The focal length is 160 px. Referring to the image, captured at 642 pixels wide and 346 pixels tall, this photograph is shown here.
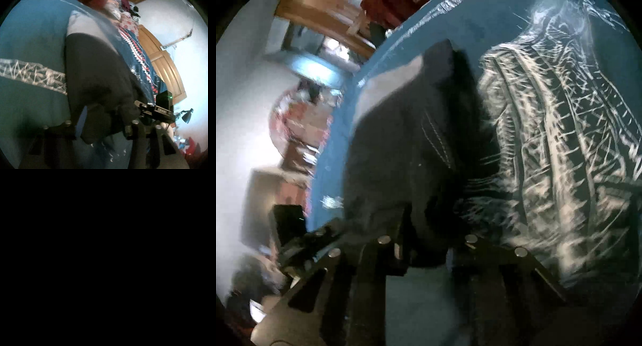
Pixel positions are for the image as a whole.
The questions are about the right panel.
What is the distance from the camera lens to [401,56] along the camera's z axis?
34.6cm

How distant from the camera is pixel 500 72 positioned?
0.378ft

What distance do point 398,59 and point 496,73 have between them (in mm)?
331

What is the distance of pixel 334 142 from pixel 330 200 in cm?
29.8

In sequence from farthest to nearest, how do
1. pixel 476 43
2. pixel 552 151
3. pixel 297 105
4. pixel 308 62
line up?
pixel 308 62 > pixel 297 105 > pixel 476 43 > pixel 552 151

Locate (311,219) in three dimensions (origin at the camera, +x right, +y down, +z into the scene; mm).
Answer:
(-484, 215, 542)

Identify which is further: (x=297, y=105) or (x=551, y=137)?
(x=297, y=105)

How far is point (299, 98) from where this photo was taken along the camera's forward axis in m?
1.470

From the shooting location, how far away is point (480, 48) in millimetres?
146

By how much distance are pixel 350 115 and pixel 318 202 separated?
334mm

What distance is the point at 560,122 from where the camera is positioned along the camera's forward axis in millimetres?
69

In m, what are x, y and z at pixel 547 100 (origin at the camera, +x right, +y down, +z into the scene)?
(0.079, -0.045, 0.078)

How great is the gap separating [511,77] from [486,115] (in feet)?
0.137

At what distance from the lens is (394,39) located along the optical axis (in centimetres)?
54.3

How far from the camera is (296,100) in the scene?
55.75 inches

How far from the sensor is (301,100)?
4.769 ft

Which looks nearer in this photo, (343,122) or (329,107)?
(343,122)
